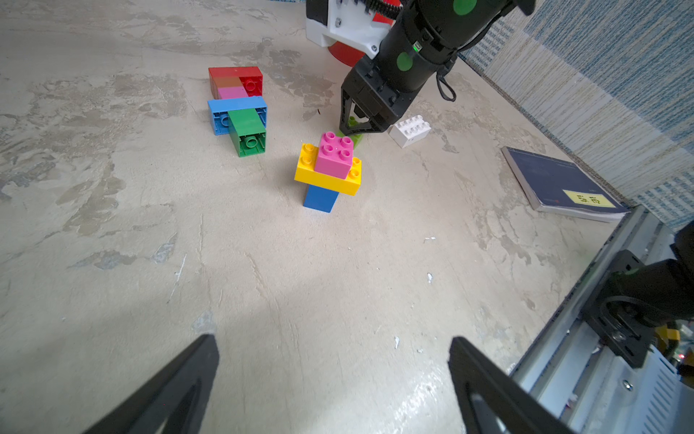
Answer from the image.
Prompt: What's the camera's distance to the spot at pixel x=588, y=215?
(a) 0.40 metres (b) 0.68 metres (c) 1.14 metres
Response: a

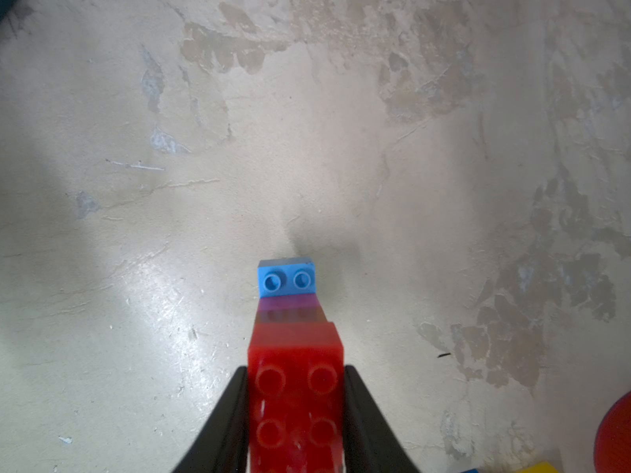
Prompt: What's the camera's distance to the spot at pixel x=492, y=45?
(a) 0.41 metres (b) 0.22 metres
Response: b

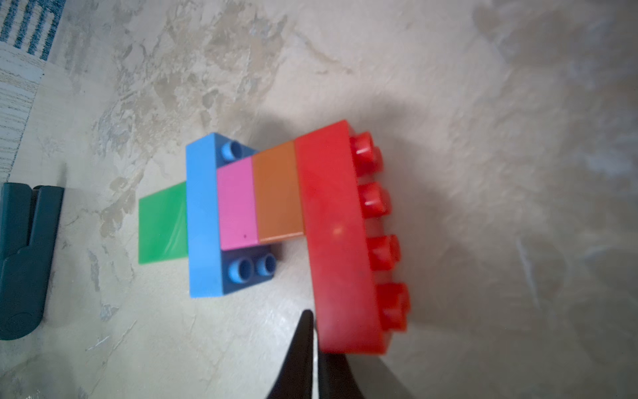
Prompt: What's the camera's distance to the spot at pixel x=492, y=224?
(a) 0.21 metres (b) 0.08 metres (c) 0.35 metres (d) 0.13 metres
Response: b

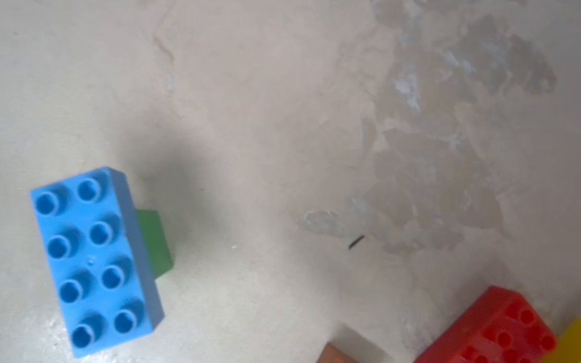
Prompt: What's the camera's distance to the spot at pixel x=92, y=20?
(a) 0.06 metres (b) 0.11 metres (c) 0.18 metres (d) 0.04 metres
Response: c

